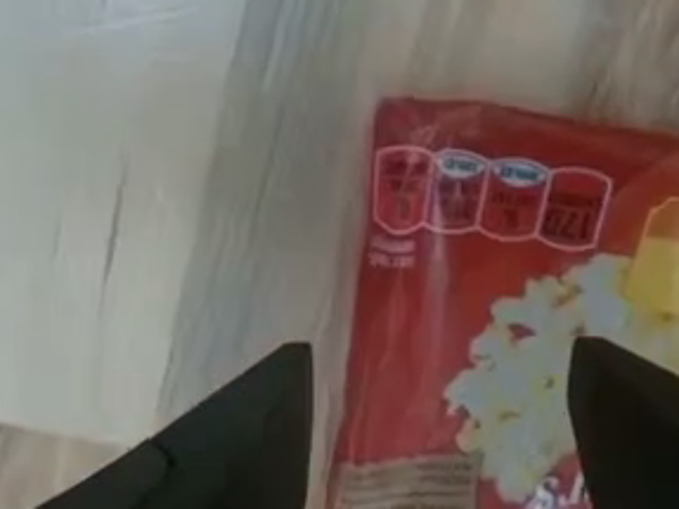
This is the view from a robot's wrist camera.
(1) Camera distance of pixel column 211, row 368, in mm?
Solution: 151 mm
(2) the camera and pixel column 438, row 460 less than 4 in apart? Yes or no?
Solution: no
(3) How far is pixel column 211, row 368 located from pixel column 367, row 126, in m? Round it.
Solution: 0.06 m
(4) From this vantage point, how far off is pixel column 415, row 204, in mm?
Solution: 126 mm
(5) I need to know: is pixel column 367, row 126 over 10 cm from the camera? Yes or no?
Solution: yes
